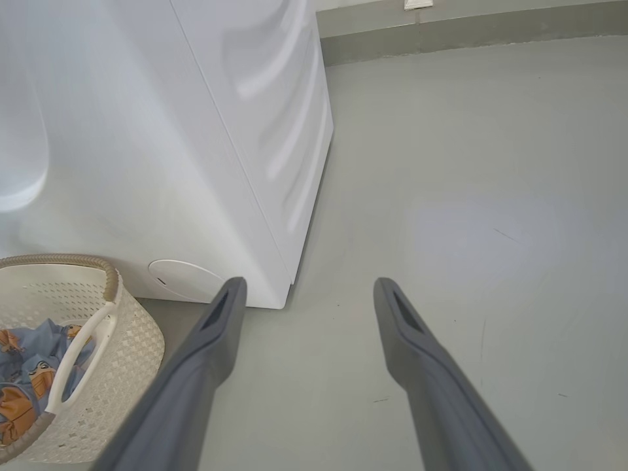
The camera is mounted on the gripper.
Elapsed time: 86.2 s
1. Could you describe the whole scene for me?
A white appliance that looks like a washing machine stands on a plain grey floor, with a cream laundry basket holding blue and orange fabric in front of it. Two dark gripper fingers reach in from the bottom of the view, and nothing is held between them.
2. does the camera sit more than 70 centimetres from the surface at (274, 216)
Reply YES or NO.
NO.
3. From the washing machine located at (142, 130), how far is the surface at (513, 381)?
37.3 centimetres.
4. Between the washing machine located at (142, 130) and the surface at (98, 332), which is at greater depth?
The surface at (98, 332).
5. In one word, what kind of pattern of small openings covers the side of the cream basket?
Perforated
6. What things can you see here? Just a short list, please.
White appliance, cream basket, blue and orange fabric, grey floor, gripper fingers
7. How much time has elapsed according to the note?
86.2 seconds
